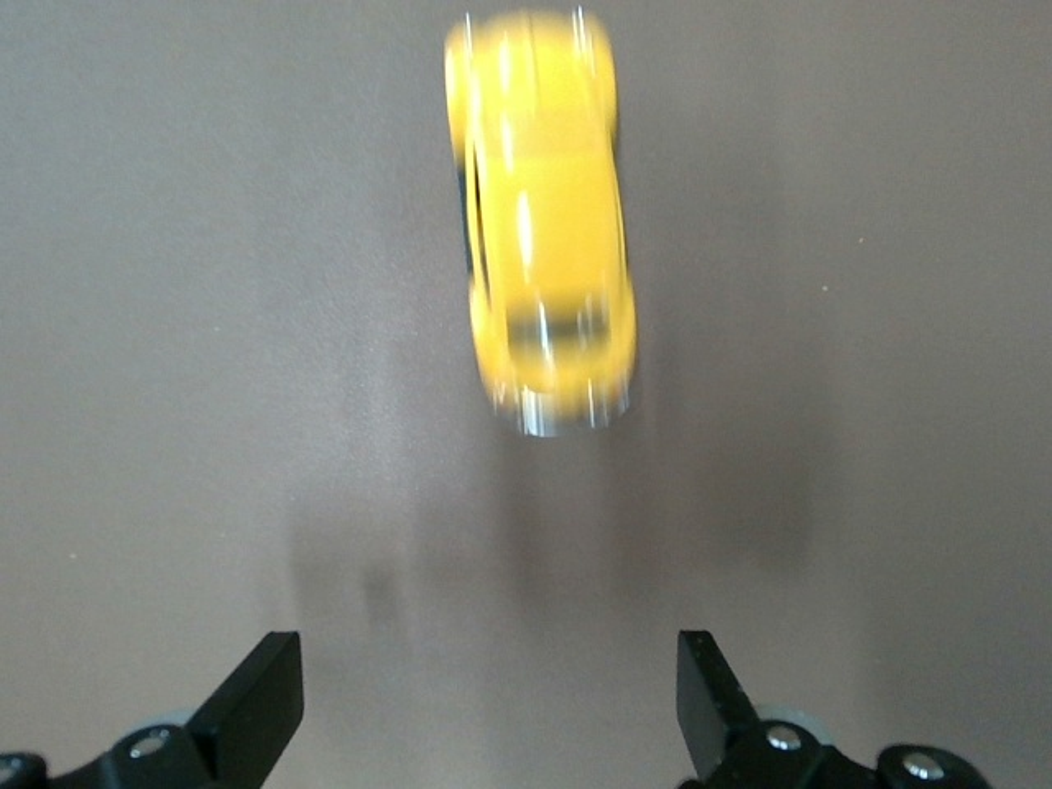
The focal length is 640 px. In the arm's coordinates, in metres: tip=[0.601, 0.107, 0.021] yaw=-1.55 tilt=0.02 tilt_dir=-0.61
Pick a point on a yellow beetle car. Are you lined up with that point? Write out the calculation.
Yellow beetle car: pixel (541, 229)
Going straight down, the gripper lands at: (495, 605)
Offset right in the picture ≈ 0.014 m
Offset up in the picture ≈ 0.101 m
Picture right, in the arm's axes = (cos(yaw), sin(yaw)) = (cos(-1.55), sin(-1.55)) = (0.021, -1.000)
Picture up, in the arm's axes = (-sin(yaw), cos(yaw)) = (1.000, 0.021)
Move = offset right × picture right + offset up × picture up = 0.014 × (0.021, -1.000) + 0.101 × (1.000, 0.021) = (0.101, -0.012) m
New position = tip + move = (0.601, 0.107) + (0.101, -0.012) = (0.702, 0.095) m
Length of the move = √(0.101² + (-0.012)²) = 0.102 m
Lined up (within 0.02 m)? 0.102 ≥ 0.02, so no
